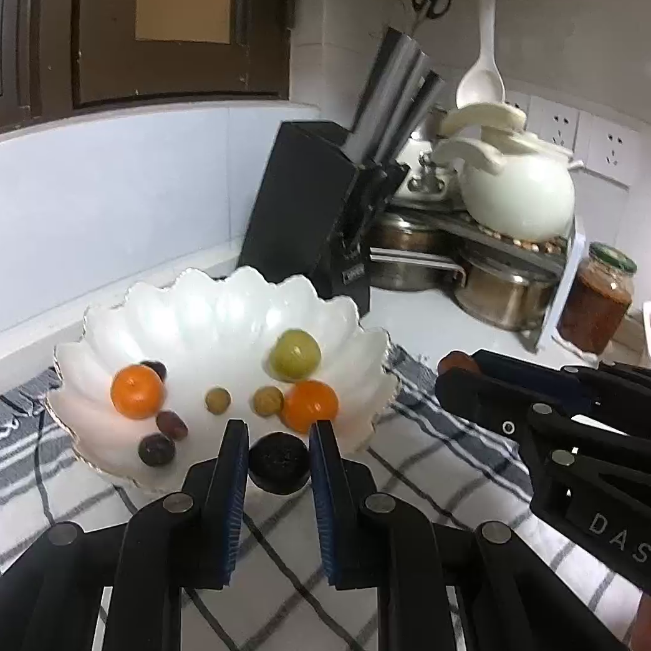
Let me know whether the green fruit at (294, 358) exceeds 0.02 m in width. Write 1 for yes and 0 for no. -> 1
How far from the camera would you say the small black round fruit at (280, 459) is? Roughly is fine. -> about 0.12 m
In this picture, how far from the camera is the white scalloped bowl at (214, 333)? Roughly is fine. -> about 0.41 m
